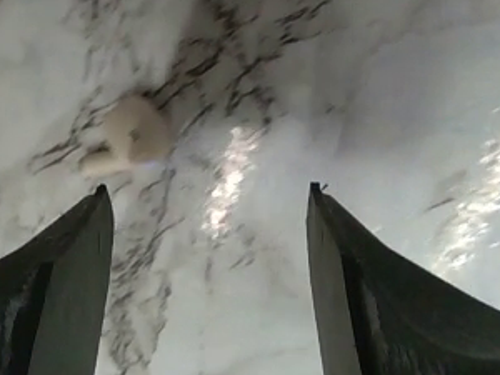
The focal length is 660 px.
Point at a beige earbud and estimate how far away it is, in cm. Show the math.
Pixel: (137, 132)
Opposite edges: (112, 108), (131, 169)
Apparent span = √((131 − 112)² + (169 − 108)²) = 64 px
Physical span ≈ 1.6 cm
Distance from the camera = focal length × physical span / apparent span = 660 × 1.6 / 64 = 16.5 cm
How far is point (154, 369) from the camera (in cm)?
21.3
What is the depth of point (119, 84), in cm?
17.1
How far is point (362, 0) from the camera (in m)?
0.15
